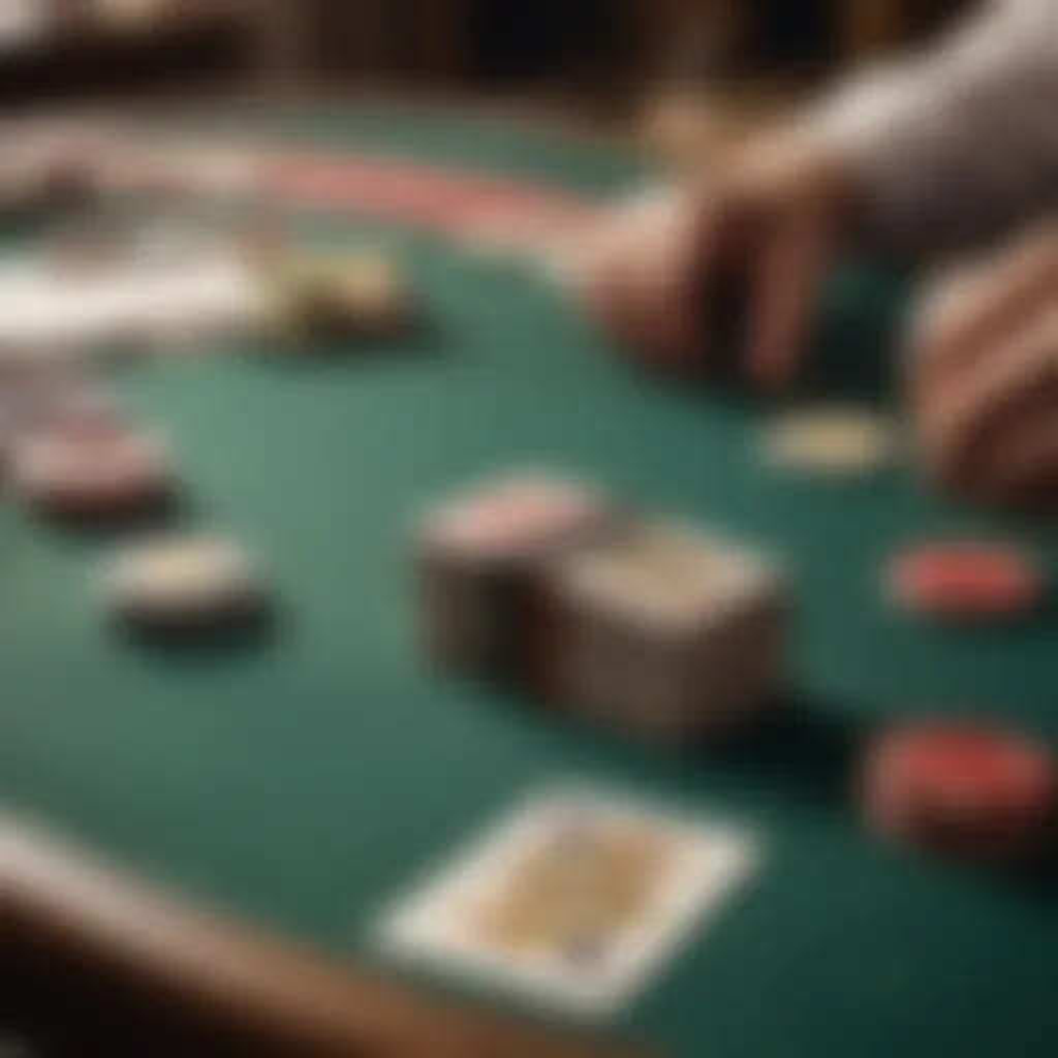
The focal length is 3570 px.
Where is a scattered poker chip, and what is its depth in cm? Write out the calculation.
Position in the image: (184, 585)
Edge pixels: (104, 583), (263, 585)
Apparent size = sqrt((263 - 104)^2 + (585 - 583)^2) = 159 px
Real size ≈ 4.2 cm
Depth = focal length * real size / apparent size = 3570 * 4.2 / 159 = 94.3 cm
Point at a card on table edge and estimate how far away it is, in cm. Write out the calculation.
Position in the image: (548, 984)
Edge pixels: (375, 943), (759, 860)
Apparent size = sqrt((759 - 375)^2 + (943 - 860)^2) = 393 px
Real size ≈ 8.8 cm
Depth = focal length * real size / apparent size = 3570 * 8.8 / 393 = 79.9 cm
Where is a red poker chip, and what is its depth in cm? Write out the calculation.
Position in the image: (966, 581)
Edge pixels: (889, 577), (1044, 585)
Apparent size = sqrt((1044 - 889)^2 + (585 - 577)^2) = 155 px
Real size ≈ 4.1 cm
Depth = focal length * real size / apparent size = 3570 * 4.1 / 155 = 94.4 cm
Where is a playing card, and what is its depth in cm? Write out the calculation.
Position in the image: (573, 897)
Edge pixels: (379, 943), (759, 852)
Apparent size = sqrt((759 - 379)^2 + (943 - 852)^2) = 391 px
Real size ≈ 8.8 cm
Depth = focal length * real size / apparent size = 3570 * 8.8 / 391 = 80.3 cm
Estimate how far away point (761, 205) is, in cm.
116.7
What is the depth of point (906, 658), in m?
0.907
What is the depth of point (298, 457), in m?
1.057
